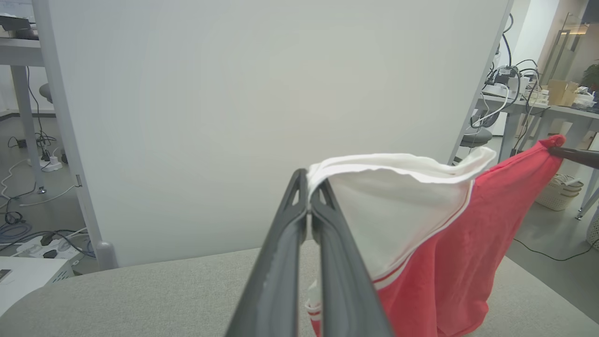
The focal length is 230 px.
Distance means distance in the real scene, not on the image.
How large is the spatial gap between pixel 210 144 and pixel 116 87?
233mm

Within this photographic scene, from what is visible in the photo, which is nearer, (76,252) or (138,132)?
(138,132)

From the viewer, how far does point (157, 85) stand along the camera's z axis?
50.8 centimetres

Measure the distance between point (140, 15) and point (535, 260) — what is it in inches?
76.26

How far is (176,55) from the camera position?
0.49 m

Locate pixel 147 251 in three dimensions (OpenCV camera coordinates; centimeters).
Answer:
(-45.4, 27.3, 67.1)

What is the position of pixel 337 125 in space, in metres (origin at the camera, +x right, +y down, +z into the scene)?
(0.114, -0.106, 0.674)

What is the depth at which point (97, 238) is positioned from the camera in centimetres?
62.0

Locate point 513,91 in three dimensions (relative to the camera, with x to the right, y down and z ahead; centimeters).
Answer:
(160.3, -51.9, 163.2)

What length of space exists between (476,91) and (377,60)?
425 mm

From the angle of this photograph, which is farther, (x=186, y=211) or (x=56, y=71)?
(x=186, y=211)

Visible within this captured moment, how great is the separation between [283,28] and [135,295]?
61.5 cm

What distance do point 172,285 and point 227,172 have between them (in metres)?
0.30

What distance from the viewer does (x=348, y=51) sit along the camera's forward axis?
59.6 cm

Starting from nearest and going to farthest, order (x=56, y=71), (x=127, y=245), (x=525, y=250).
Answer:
(x=56, y=71), (x=127, y=245), (x=525, y=250)

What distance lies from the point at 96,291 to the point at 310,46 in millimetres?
670

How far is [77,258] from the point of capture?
2.767 ft

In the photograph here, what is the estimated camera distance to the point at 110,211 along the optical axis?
1.952ft

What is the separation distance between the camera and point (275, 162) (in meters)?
0.67

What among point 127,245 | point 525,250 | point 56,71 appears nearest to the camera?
point 56,71

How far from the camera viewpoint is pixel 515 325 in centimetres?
40.2

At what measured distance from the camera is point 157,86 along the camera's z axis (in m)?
0.51

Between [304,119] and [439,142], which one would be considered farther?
[439,142]
